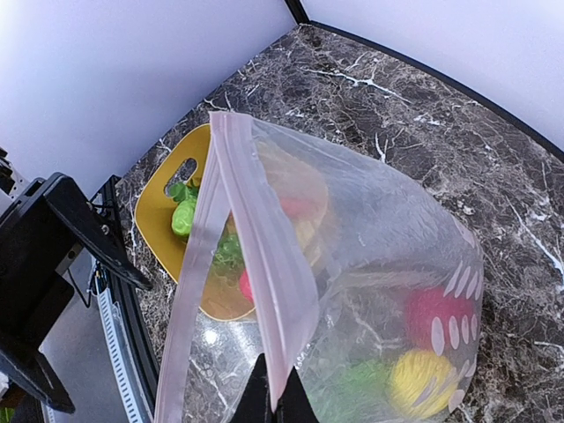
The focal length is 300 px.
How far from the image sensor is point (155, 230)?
471 millimetres

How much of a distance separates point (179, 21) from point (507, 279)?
32.56 inches

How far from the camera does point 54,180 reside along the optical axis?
13.8 cm

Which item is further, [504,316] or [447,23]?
[447,23]

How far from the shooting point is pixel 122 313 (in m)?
0.544

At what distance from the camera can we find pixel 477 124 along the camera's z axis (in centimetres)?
38.3

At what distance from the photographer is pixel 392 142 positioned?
44.1 centimetres

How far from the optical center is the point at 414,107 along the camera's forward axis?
1.472 ft

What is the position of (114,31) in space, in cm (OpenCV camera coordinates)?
(-37.8, -42.7, 55.7)

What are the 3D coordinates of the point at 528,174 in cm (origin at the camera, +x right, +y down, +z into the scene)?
(35.5, -5.2, 31.6)

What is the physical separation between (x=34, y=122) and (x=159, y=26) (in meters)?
0.401

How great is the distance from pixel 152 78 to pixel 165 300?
547 millimetres

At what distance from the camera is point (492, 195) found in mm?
335

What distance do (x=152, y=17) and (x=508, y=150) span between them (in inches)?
30.46

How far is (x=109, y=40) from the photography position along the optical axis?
0.567 metres

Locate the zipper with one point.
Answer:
(265, 265)

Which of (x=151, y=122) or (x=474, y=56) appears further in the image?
(x=151, y=122)
